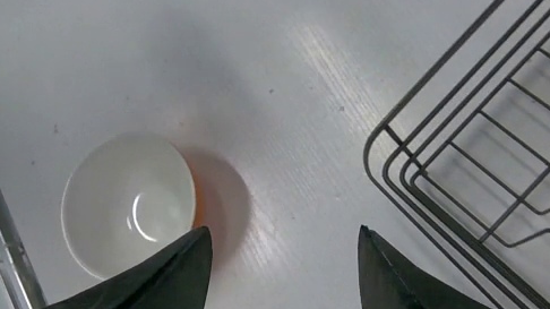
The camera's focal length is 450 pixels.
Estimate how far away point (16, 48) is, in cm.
46.5
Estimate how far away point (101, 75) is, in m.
0.430
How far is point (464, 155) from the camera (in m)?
0.330
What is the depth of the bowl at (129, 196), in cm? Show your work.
Physical span ≈ 12.1 cm
Edges: (65, 239), (186, 162)
Span in the image = sqrt((186 - 65)^2 + (239 - 162)^2) = 143 px
Distance from the camera = focal length * physical span / span in the image = 450 * 12.1 / 143 = 38.1 cm
